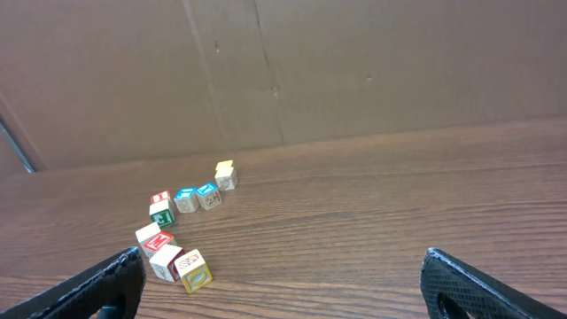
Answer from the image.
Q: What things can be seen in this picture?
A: There are several small colored cubes on a brown wood-look surface, a plain brownish panel behind them, and two dark gripper fingers.
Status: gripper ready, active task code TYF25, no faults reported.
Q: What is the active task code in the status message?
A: TYF25
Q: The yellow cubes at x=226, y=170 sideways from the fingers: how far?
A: Left by 0.103 metres.
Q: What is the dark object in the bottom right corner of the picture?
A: A gripper finger
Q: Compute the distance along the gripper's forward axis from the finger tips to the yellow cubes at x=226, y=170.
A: About 0.397 metres.
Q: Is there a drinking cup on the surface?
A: No, there is no drinking cup in view.
